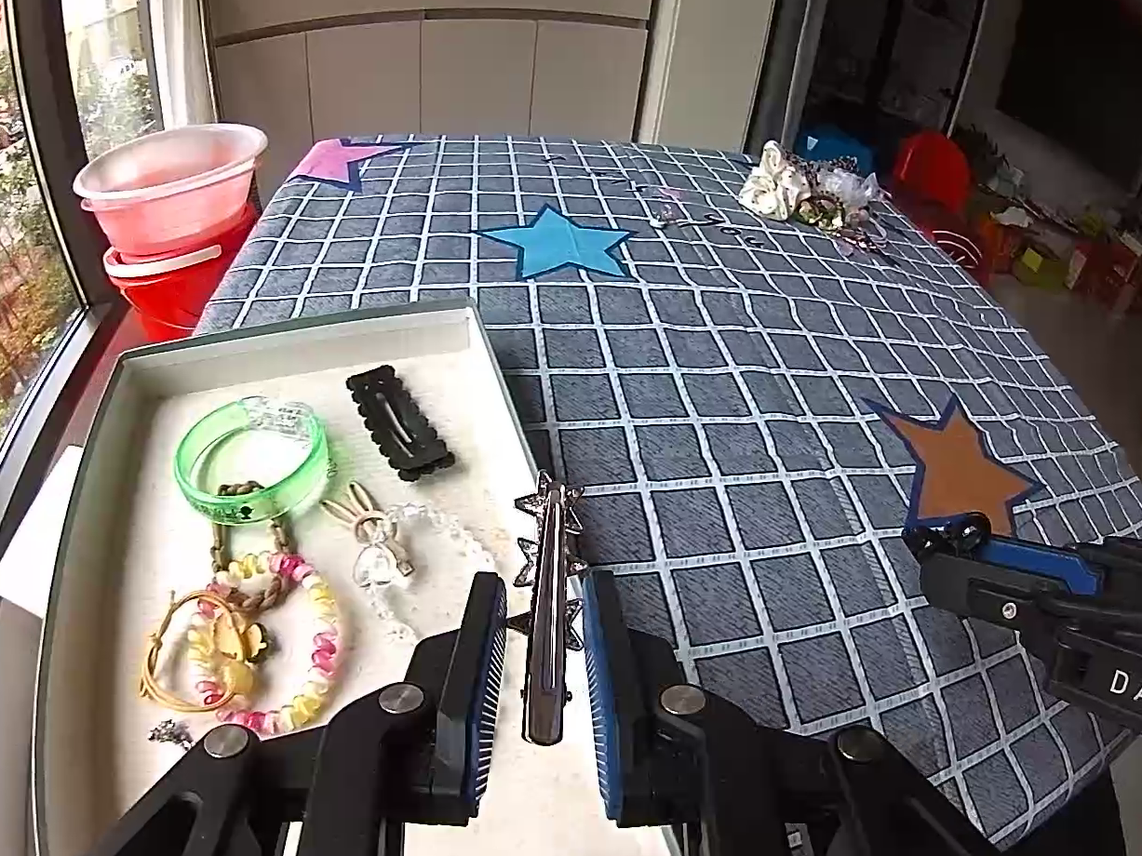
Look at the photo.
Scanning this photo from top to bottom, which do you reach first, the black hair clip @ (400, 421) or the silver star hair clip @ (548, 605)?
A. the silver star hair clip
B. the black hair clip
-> B. the black hair clip
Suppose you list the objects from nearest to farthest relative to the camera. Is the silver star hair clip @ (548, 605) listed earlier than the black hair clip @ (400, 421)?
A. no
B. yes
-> B. yes
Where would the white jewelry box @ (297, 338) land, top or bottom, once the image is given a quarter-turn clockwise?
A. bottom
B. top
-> B. top
